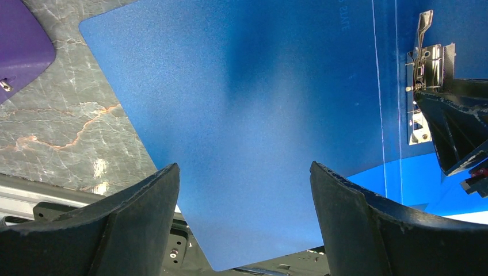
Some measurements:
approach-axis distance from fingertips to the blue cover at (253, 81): 0.12 meters.
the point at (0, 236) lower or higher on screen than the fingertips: Lower.
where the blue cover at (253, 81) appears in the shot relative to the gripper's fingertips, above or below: Above.
